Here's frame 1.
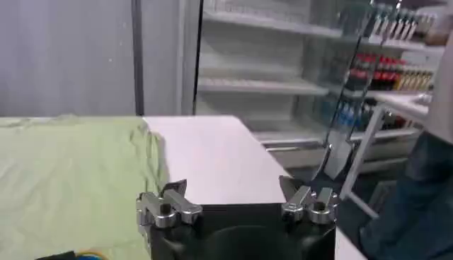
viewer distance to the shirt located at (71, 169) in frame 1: 0.41 m
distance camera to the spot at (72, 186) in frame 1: 0.38 m
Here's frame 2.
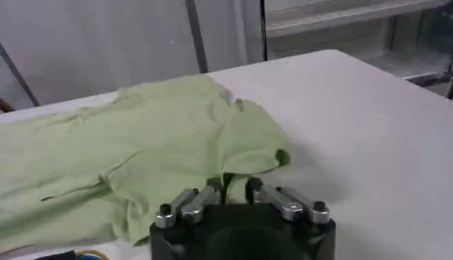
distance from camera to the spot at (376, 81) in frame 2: 0.35 m
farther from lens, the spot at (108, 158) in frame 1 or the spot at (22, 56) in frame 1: The spot at (22, 56) in frame 1
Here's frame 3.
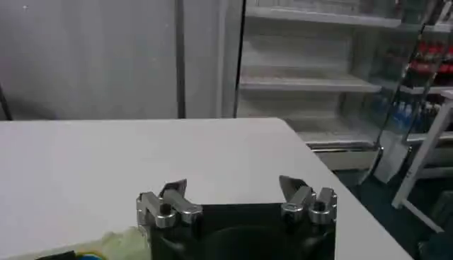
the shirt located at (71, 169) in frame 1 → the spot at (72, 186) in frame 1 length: 0.05 m
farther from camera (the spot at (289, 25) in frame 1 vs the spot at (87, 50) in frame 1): The spot at (87, 50) in frame 1
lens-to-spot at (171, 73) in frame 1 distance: 1.81 m
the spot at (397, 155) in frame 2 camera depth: 0.23 m
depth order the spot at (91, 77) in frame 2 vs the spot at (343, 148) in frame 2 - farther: The spot at (91, 77) in frame 2
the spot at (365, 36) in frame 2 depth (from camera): 1.47 m
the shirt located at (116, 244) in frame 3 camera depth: 0.30 m
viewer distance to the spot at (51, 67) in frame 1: 1.55 m
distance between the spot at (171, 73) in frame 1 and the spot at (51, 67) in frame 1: 0.79 m
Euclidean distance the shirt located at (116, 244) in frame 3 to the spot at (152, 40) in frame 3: 1.64 m
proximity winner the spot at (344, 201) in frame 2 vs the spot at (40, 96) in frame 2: The spot at (344, 201) in frame 2
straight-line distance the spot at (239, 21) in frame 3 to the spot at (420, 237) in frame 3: 1.45 m
